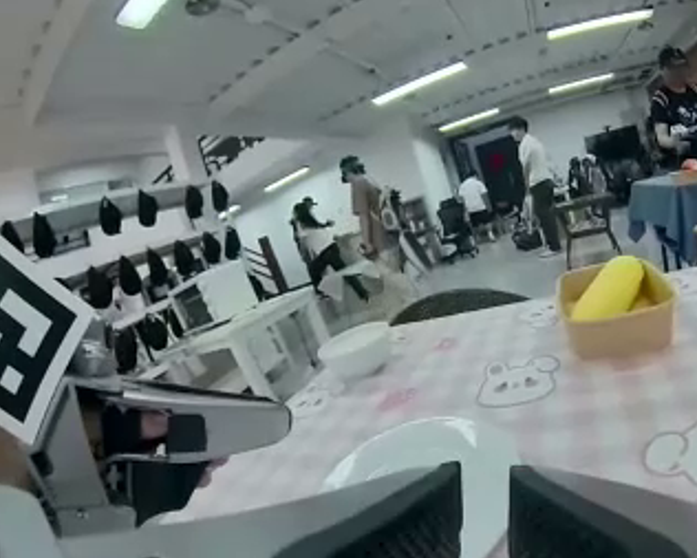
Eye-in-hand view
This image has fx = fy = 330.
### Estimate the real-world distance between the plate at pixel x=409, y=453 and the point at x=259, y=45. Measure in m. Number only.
3.81

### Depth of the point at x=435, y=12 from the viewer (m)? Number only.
3.00

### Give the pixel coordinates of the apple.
No apple in this image

